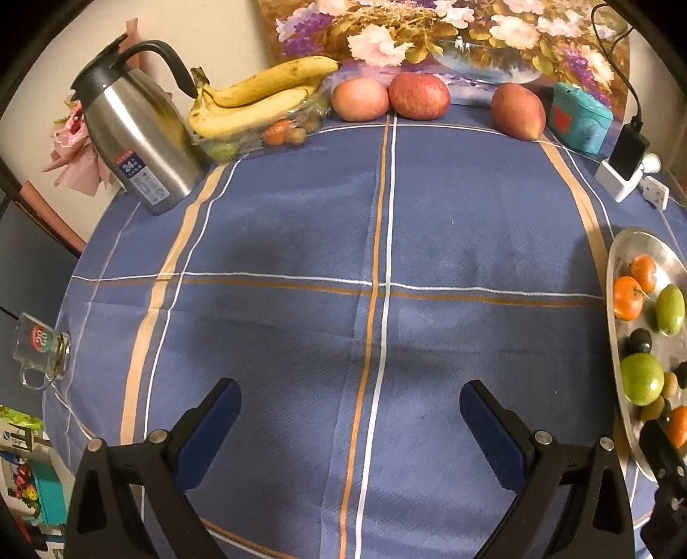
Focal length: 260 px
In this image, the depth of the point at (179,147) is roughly 257 mm.
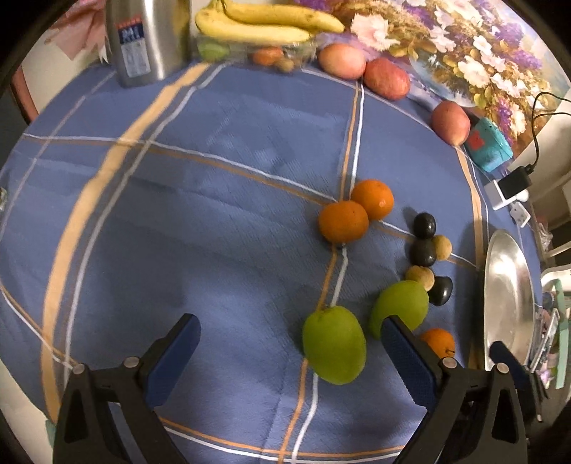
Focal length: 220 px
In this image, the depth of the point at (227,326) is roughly 135 mm.
